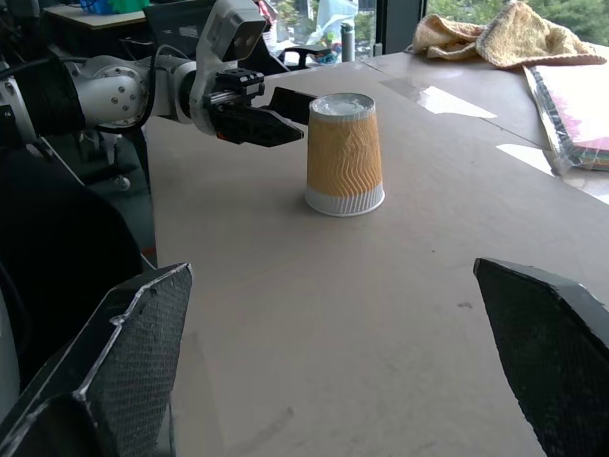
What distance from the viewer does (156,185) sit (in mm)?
415

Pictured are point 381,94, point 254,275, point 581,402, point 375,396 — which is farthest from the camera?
point 381,94

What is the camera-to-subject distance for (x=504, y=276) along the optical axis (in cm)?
8.9

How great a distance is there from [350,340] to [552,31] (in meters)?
0.673

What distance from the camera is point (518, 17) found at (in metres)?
0.651

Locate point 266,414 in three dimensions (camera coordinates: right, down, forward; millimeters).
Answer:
(-19, 95, 199)

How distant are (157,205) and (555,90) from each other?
1.589 ft

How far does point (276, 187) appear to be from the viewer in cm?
38.5

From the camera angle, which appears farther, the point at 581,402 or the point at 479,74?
the point at 479,74

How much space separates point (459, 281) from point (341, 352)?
0.317 ft

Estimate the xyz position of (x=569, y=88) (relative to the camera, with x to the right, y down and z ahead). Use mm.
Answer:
(324, -171, 483)

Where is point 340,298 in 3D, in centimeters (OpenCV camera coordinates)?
(2.4, 4.6, 26.1)

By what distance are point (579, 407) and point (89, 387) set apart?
0.078 m

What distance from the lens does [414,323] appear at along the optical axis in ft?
0.783

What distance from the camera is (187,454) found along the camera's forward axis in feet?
0.600

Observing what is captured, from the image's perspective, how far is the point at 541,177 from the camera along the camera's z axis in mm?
356

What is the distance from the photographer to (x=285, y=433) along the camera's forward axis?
0.624 feet

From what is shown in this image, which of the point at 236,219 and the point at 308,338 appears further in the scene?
the point at 236,219

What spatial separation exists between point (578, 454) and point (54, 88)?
1.359 feet

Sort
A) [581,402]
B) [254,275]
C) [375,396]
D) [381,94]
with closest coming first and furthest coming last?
[581,402]
[375,396]
[254,275]
[381,94]

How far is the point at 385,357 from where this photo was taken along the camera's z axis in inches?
8.73

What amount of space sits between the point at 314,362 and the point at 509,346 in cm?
15.0
